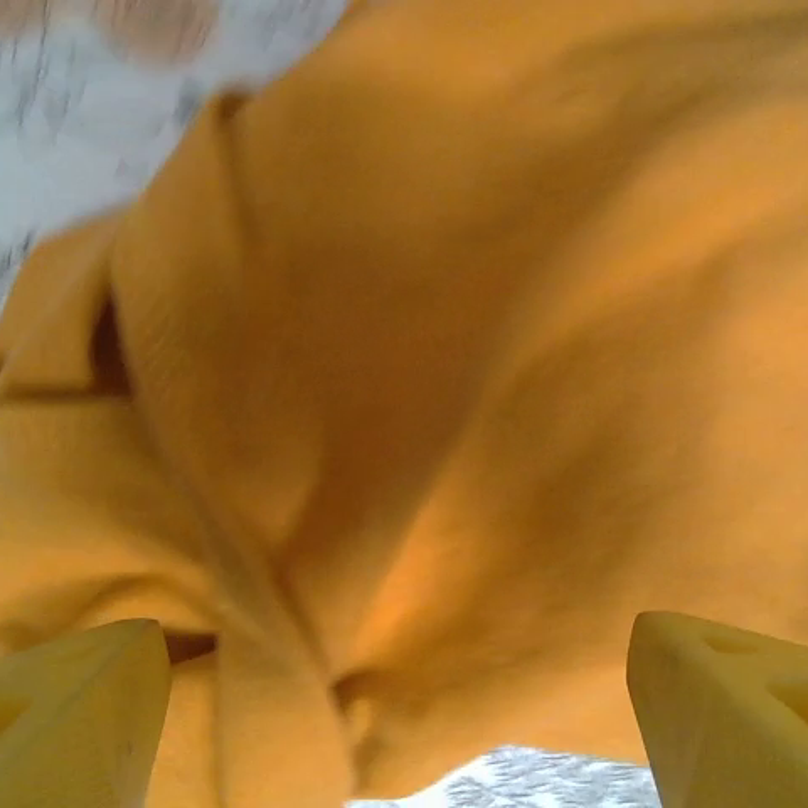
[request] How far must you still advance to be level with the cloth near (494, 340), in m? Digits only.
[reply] 0.06
